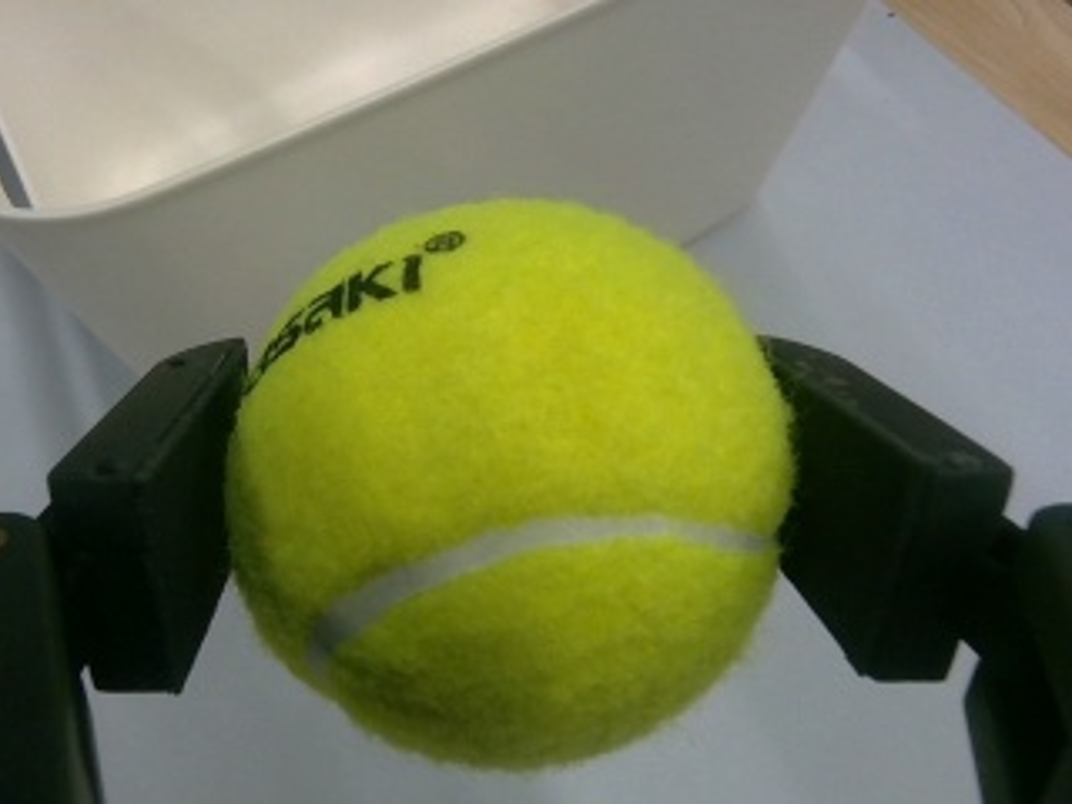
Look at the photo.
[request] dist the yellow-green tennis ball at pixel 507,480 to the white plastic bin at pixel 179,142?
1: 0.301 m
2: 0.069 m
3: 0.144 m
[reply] 1
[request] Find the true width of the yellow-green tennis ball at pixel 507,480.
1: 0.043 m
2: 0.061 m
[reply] 2
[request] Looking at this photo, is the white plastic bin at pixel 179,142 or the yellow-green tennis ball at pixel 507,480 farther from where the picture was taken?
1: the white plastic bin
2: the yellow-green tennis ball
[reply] 1
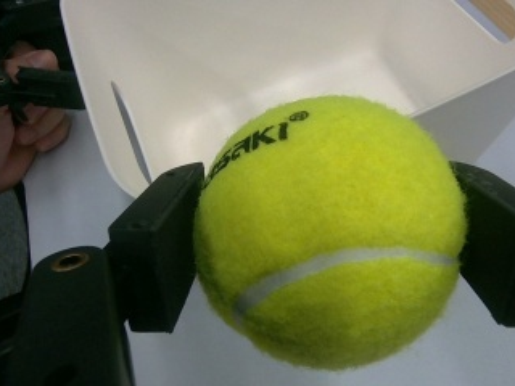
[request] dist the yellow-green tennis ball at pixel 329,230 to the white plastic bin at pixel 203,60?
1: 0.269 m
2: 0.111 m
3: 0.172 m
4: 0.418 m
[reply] 1
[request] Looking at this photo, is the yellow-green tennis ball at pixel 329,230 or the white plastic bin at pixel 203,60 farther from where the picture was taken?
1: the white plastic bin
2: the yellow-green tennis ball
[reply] 1
